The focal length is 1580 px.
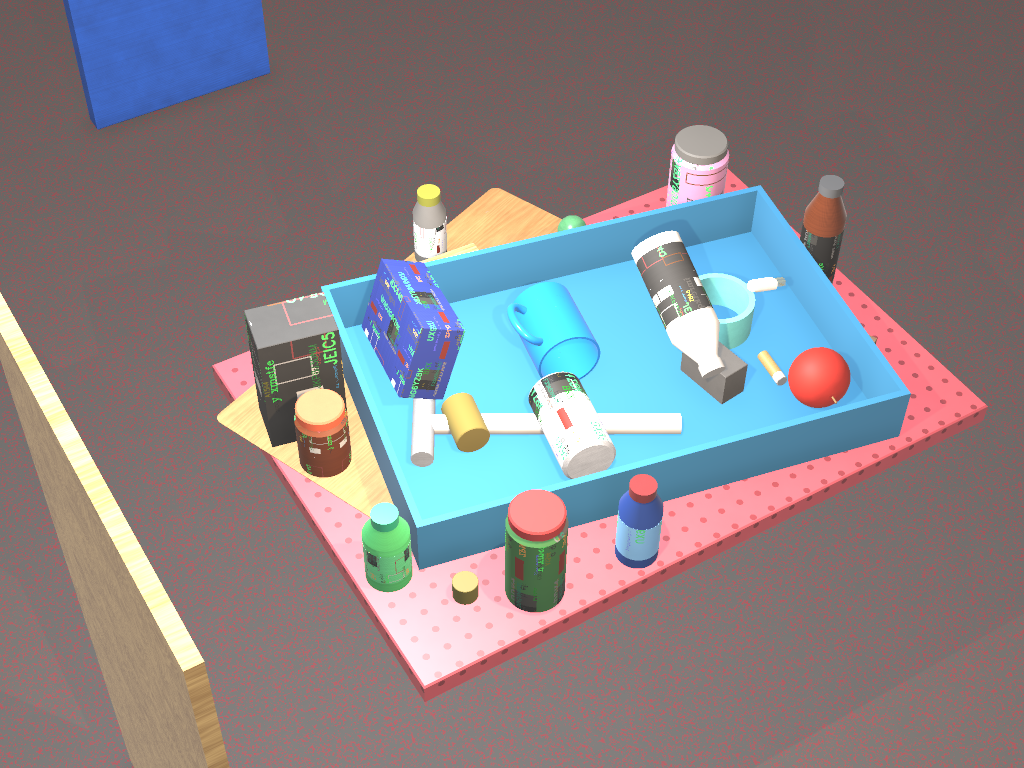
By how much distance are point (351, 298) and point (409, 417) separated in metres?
0.18

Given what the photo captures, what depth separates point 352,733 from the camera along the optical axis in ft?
8.11

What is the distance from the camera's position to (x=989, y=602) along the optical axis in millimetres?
2653

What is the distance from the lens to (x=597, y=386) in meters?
1.94

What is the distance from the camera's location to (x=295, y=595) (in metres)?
2.65

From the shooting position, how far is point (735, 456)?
180.3 cm

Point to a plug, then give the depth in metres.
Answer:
(765, 284), 1.981 metres

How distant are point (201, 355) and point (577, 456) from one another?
142.0 centimetres

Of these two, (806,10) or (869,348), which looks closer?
(869,348)

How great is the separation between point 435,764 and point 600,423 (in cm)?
84.6

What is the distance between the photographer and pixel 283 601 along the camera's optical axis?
8.673 feet

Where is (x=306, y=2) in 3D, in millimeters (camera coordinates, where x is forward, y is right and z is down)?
(3871, -503, -934)

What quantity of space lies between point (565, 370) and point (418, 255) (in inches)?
10.91

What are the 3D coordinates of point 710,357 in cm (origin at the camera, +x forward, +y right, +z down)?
(187.0, 23.5, -3.1)

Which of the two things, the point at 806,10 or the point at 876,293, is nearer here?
the point at 876,293

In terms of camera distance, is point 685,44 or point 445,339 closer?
point 445,339

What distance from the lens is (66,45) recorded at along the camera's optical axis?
12.265ft

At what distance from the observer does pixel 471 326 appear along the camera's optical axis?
2009 millimetres
